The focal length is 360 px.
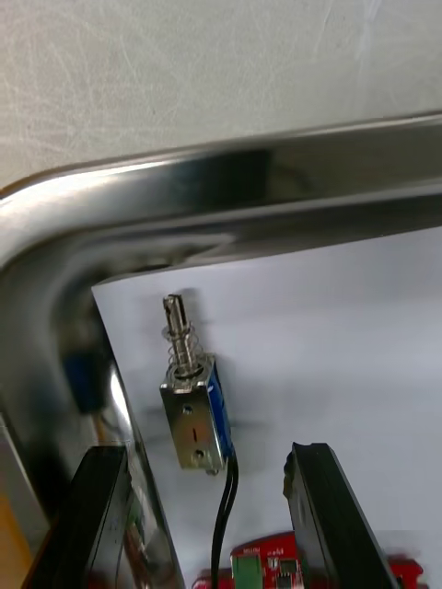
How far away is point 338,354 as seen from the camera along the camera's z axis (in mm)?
109

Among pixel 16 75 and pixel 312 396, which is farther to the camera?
pixel 312 396

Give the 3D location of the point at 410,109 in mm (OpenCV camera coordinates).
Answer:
(49, -44, 88)

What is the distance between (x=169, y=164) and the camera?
63 mm

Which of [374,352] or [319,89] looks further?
[374,352]

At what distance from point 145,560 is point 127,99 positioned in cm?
15.4

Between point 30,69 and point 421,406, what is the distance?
145mm

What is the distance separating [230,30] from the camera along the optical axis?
0.270 ft

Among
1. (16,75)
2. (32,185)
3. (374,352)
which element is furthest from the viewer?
(374,352)

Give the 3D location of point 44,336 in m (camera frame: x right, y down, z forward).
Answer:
(-0.042, 0.013, 0.091)

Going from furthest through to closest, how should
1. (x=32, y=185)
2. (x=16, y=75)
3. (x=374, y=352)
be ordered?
(x=374, y=352) → (x=16, y=75) → (x=32, y=185)

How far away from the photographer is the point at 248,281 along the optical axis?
10.1cm

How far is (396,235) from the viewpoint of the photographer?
9.7 cm

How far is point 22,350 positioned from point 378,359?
3.88 inches

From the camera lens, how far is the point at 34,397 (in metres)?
0.087

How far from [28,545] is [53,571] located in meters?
0.038

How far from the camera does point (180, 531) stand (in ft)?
0.431

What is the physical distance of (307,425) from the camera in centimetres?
11.7

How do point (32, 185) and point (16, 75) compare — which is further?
point (16, 75)

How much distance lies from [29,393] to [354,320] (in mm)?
89

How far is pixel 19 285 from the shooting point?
2.98 inches

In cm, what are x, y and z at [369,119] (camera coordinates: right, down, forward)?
(3.9, -4.1, 8.9)

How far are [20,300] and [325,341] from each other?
82 mm
